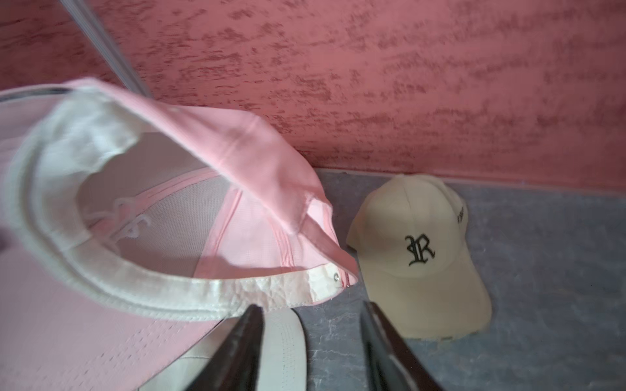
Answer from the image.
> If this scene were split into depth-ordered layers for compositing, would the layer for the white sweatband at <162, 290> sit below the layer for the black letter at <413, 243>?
no
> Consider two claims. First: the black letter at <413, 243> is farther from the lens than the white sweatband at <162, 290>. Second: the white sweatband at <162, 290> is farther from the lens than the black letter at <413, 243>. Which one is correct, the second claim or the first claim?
the first claim
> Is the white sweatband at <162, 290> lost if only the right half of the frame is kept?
yes
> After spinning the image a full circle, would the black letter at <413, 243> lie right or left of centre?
right
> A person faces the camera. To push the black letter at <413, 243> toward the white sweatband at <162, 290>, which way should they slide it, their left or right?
right
